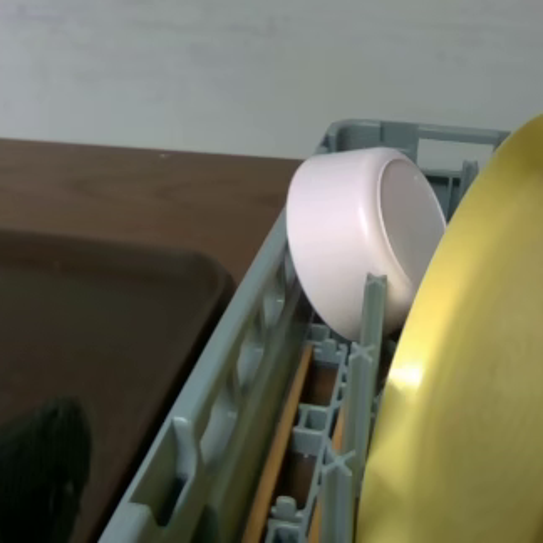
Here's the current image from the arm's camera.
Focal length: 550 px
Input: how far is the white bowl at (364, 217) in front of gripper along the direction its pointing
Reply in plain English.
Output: Roughly 7.4 in.
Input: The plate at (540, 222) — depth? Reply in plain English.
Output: Roughly 8.5 in.
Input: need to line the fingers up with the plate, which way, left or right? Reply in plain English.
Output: Should be right.
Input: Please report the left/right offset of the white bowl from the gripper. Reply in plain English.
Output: Roughly 0.3 in right.
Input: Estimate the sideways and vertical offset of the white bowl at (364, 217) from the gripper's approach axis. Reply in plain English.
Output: Go 0.3 in right and 1.4 in down.
